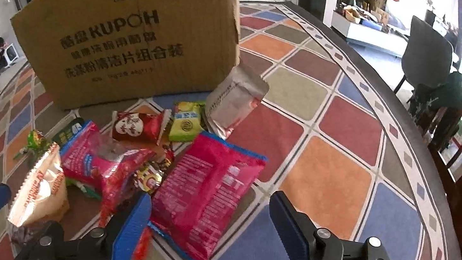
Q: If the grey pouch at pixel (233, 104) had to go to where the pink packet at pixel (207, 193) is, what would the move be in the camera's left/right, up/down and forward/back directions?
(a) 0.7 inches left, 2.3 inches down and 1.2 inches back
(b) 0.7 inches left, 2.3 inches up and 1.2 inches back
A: (a) 0.7 inches left, 2.3 inches down and 1.2 inches back
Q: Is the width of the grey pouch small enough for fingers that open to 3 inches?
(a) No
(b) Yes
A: (b) Yes
